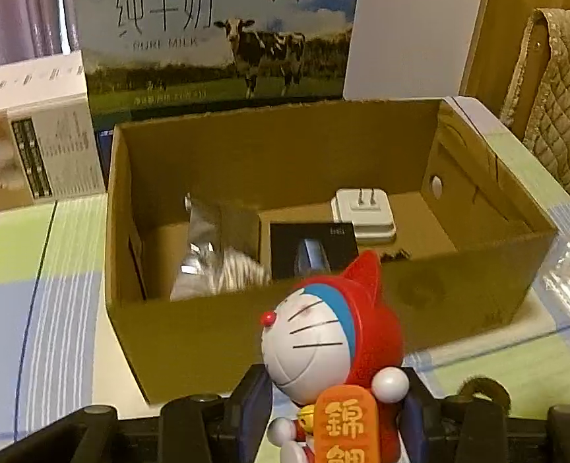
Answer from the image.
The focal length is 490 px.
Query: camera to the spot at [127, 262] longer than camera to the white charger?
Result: no
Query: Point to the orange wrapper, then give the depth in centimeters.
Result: I can't tell, because I don't see any orange wrapper.
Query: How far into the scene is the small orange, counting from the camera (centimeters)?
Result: I can't answer that: there isn't a small orange in the photo.
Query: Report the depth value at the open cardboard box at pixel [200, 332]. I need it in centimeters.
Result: The camera is 31.3 cm from the open cardboard box at pixel [200, 332].
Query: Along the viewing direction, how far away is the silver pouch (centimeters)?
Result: That's 41.8 cm.
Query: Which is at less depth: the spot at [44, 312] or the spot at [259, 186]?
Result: The spot at [44, 312] is nearer.
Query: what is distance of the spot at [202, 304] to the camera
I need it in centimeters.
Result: Close to 29.3 cm.
